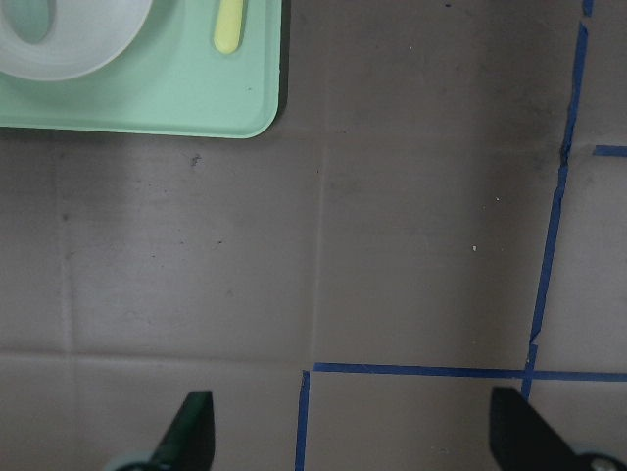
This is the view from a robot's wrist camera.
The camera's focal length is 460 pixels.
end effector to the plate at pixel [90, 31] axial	0.267 meters
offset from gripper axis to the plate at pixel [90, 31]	0.213 meters left, 0.210 meters up
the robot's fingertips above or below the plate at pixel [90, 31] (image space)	below
